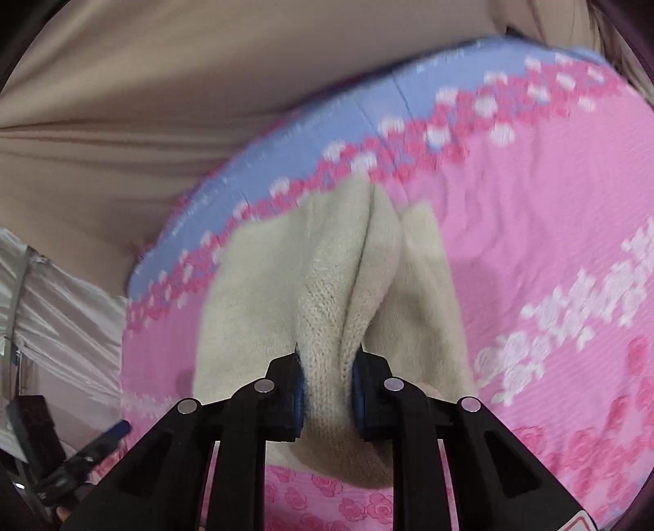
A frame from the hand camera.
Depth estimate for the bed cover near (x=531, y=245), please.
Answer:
roughly 6.9 in
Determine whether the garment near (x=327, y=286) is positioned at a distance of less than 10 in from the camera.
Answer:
yep
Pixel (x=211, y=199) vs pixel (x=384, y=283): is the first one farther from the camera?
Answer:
yep
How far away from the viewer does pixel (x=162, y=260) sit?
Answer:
roughly 22.5 in
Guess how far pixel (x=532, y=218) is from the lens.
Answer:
roughly 7.1 in
